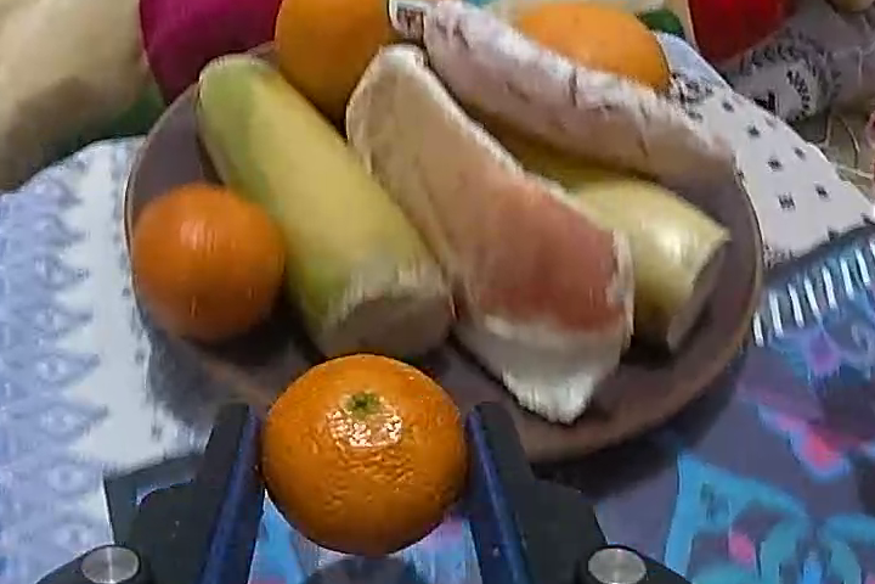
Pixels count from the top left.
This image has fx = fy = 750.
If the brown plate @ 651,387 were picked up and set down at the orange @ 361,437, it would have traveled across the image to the left.
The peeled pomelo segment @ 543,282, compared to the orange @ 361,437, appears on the right side in the image.
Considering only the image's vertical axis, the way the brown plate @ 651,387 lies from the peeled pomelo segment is down.
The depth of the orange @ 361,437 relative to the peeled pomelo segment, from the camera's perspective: closer.
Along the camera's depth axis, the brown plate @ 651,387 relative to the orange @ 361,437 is farther.
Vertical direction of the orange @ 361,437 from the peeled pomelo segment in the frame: down
